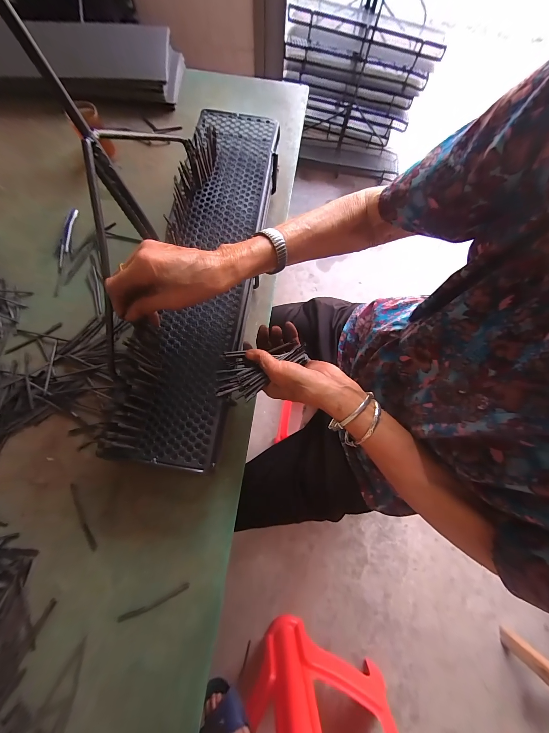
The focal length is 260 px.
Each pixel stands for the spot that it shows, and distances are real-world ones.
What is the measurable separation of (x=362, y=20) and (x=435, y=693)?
2504 millimetres

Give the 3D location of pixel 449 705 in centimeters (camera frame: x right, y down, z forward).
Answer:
(55.3, 106.6, 80.5)

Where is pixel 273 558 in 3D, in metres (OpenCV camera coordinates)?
(-0.004, 0.643, 0.859)

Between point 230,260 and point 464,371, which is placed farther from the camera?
point 230,260

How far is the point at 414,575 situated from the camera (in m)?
0.881

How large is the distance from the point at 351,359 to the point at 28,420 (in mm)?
538

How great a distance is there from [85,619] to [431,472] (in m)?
0.475

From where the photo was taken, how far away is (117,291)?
262 mm

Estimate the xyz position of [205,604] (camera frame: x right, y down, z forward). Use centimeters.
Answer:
(-9.2, 31.9, 34.3)

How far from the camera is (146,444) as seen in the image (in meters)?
0.321

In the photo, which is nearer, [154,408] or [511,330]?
[511,330]

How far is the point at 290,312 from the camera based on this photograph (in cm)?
55.8

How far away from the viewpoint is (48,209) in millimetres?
511

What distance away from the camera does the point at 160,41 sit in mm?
599

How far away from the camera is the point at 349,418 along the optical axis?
279 mm

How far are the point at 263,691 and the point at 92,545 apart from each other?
2.448 feet

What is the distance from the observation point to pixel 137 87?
21.39 inches

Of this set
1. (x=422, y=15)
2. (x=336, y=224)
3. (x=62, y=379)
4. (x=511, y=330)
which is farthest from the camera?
(x=422, y=15)

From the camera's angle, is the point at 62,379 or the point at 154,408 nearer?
the point at 154,408

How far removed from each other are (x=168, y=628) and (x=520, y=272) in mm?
543

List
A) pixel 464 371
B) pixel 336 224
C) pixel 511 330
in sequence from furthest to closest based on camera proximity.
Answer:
1. pixel 336 224
2. pixel 464 371
3. pixel 511 330

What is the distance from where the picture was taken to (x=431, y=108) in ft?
4.025

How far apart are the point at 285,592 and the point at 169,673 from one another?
0.611 m
